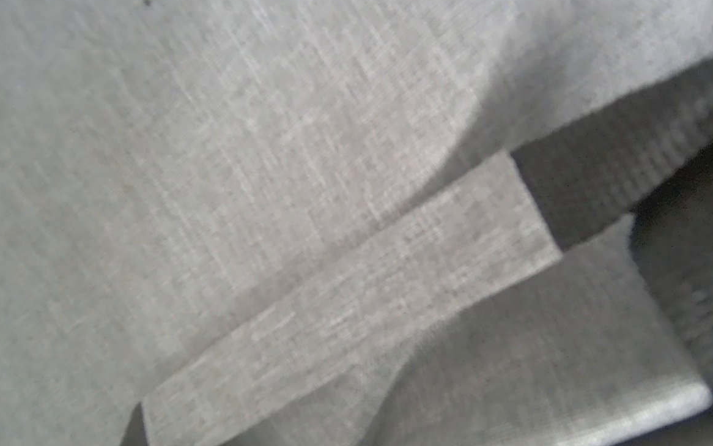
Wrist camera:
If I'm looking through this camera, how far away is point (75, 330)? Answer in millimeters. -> 102 mm.
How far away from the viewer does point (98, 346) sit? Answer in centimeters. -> 10.1 cm.
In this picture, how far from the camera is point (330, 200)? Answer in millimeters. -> 85 mm.
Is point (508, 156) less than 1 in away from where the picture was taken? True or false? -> False.
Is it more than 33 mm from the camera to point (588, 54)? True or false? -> True.
